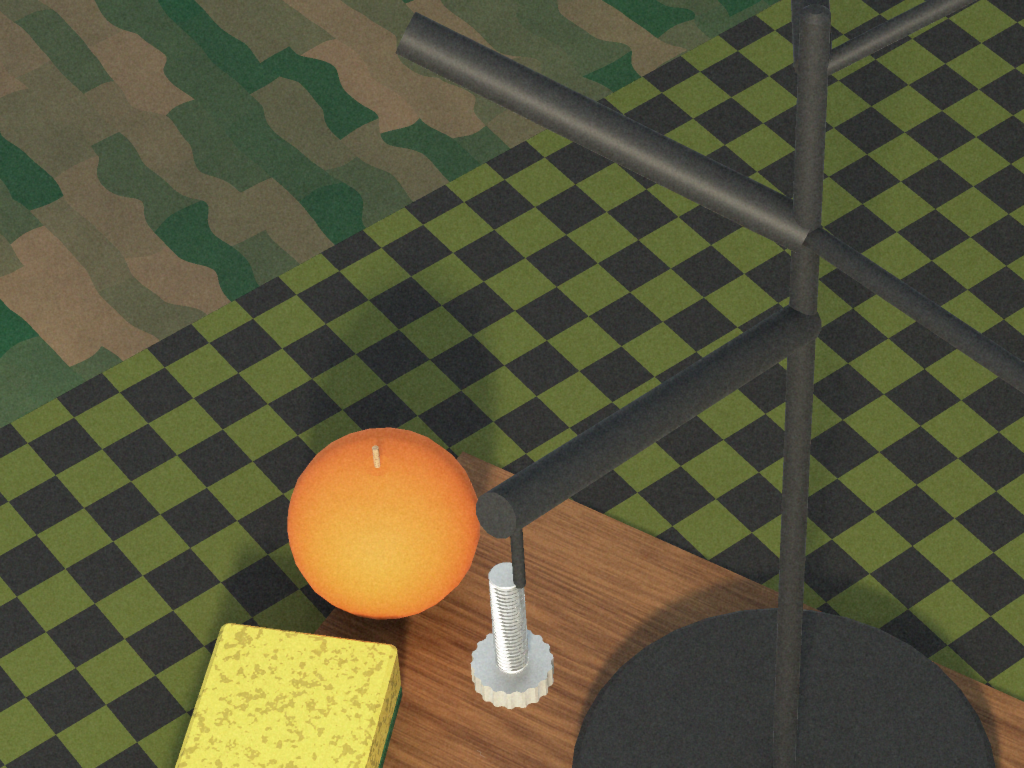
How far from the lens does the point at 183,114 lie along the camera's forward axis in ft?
7.786

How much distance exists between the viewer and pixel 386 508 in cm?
112.6

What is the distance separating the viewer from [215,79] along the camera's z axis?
7.872 feet

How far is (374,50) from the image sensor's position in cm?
241.5

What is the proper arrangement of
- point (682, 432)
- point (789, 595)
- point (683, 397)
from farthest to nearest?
point (682, 432), point (789, 595), point (683, 397)

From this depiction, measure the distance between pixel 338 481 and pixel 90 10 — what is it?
55.16 inches

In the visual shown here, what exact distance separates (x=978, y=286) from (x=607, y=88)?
43.84 inches

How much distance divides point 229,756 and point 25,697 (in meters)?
0.106

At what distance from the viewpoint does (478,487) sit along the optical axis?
121.7cm

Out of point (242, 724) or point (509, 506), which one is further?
point (242, 724)

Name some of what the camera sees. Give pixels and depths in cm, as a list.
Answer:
- bolt (510,649): 85.5 cm

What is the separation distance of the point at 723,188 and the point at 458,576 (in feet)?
1.005

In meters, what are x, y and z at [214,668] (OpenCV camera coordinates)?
(-0.112, 0.107, 1.123)

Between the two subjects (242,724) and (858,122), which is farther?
(858,122)

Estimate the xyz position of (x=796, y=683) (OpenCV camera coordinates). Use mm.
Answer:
(100, 106, 1055)

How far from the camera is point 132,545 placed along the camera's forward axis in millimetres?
1206

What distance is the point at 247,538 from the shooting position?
1.206m

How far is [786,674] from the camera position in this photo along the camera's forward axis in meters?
1.049
